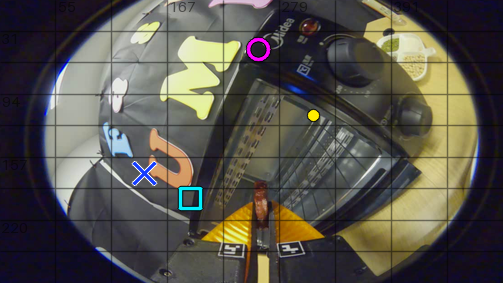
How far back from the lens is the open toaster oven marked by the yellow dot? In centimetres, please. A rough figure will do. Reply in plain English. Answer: It's 29 centimetres away.
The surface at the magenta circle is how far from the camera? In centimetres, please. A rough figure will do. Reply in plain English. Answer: Depth: 7 centimetres.
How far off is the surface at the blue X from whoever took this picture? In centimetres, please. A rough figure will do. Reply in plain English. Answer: I'd estimate 73 centimetres.
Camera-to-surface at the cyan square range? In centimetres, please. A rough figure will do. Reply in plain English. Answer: 68 centimetres or so.
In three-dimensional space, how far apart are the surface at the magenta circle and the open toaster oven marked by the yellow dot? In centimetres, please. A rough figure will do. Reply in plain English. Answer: ~26 centimetres
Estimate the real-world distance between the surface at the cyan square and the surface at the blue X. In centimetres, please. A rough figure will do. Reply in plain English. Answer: It comes to 39 centimetres.
